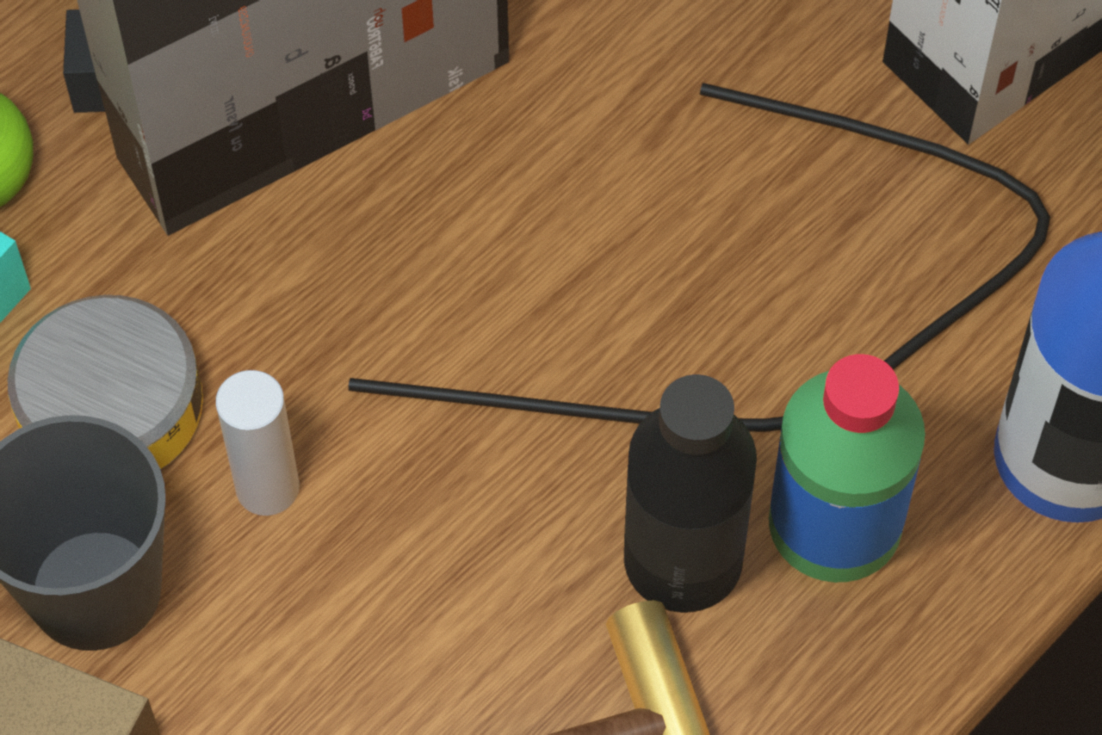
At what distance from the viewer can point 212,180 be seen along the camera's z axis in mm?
1313

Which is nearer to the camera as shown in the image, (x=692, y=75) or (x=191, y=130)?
(x=191, y=130)

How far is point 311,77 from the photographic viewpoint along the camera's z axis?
1291 millimetres

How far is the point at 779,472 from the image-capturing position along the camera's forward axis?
3.938ft

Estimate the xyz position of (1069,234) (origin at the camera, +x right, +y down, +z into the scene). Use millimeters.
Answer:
(247, -63, 1329)

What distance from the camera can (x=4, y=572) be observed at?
118.6 cm

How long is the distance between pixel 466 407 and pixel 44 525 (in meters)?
0.199

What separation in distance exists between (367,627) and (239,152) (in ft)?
0.780

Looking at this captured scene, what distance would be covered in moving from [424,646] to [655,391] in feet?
0.540

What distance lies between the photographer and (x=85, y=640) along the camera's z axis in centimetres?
121.1

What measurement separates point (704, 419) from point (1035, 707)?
96.1 cm

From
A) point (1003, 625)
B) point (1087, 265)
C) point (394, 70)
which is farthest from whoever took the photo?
point (394, 70)

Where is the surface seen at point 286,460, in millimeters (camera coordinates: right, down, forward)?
(-116, 41, 1225)

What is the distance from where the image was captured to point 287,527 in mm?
1255

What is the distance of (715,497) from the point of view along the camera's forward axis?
1.144 metres

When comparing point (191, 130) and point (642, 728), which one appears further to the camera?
point (191, 130)

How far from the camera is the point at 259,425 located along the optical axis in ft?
3.888

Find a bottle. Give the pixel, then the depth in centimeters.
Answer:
(845, 471), 116.0 centimeters
